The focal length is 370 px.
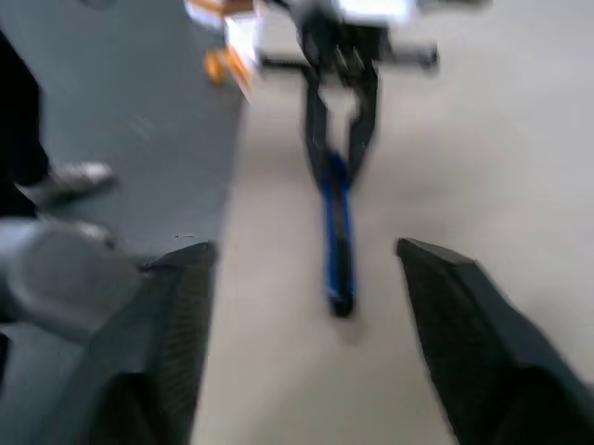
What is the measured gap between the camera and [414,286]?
0.299 feet

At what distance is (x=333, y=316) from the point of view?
0.177 m

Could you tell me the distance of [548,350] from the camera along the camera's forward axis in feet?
0.197

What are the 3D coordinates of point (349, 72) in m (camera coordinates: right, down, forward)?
(0.034, -0.089, 0.218)

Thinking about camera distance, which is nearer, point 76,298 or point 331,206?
point 331,206

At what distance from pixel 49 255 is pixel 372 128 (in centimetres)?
33.7

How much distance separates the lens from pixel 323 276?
190mm

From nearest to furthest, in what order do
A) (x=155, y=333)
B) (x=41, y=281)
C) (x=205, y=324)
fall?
(x=155, y=333) → (x=205, y=324) → (x=41, y=281)

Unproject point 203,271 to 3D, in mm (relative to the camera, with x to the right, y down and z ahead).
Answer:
(-20, 11, 85)

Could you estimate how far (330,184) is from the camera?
222 mm

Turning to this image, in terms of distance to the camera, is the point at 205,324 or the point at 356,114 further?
the point at 356,114

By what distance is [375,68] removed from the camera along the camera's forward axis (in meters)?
0.218

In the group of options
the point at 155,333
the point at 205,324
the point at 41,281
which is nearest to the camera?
the point at 155,333

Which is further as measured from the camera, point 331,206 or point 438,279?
point 331,206

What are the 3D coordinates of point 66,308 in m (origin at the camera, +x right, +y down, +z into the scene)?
(-0.238, 0.091, 0.383)

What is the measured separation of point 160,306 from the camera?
0.065 metres

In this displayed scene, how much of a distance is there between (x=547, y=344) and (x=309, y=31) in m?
0.198

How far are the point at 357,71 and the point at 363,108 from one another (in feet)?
0.071

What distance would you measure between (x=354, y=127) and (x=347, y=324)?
118mm

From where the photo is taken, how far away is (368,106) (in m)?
0.222

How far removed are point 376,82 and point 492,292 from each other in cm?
18.4

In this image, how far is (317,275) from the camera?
0.626 ft
